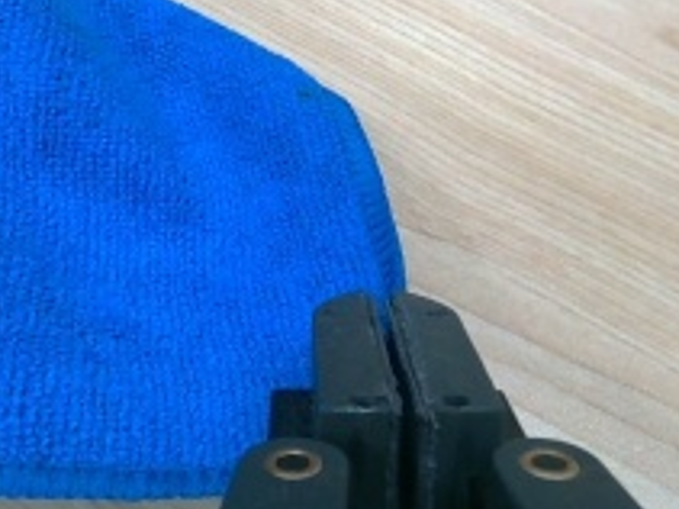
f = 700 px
Prompt: What is the direct line distance between the point at [468, 175] and the point at [558, 17] (cm)? Answer in JSON.
Response: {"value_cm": 6.3}

Prompt: please estimate depth for the point at [558, 17]
Give it in cm. Answer in JSON.
Response: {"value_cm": 20.4}

Prompt: Which is farther out, the point at [561, 111] or the point at [204, 178]? Answer in JSON.
Response: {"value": "point at [561, 111]"}

